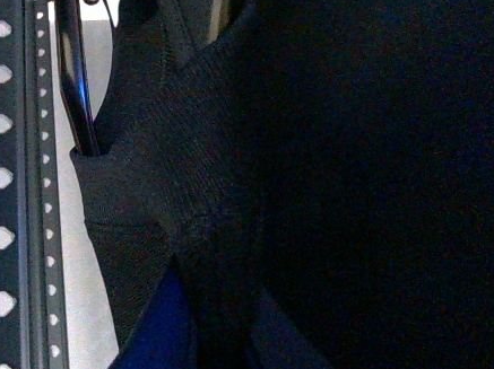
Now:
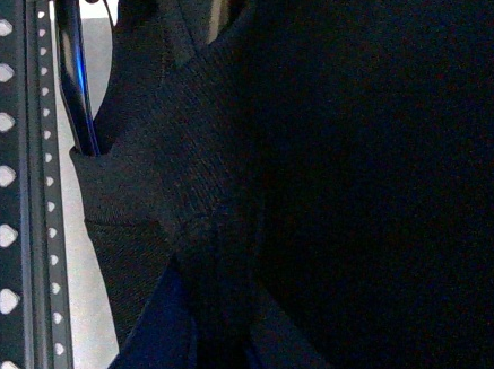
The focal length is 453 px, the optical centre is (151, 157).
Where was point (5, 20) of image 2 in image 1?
[3, 21]
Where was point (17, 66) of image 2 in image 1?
[15, 67]
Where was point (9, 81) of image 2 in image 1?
[7, 83]
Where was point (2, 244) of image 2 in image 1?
out of view
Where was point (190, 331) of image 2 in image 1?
on the gripper
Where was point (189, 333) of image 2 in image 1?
on the gripper
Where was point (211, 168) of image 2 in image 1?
moved
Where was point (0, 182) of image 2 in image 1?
out of view
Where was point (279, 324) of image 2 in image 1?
on the gripper
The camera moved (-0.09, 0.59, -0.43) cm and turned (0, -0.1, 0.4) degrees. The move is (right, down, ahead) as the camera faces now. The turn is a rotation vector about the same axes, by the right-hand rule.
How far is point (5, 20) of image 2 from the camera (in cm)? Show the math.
In image 1: (3, 21)
Lens distortion: small
With the camera's turn undone = (3, 21) rotated by (0, 0.1, -0.4) degrees = (3, 22)
Parallax in x = 3 - 5 = -2 px, too small to triangulate
Depth ≈ 41.0 cm
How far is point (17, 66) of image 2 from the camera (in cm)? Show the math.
In image 1: (15, 67)
Lens distortion: small
With the camera's turn undone = (15, 67) rotated by (0, 0.1, -0.4) degrees = (15, 68)
Parallax in x = 15 - 17 = -2 px, too small to triangulate
Depth ≈ 39.9 cm
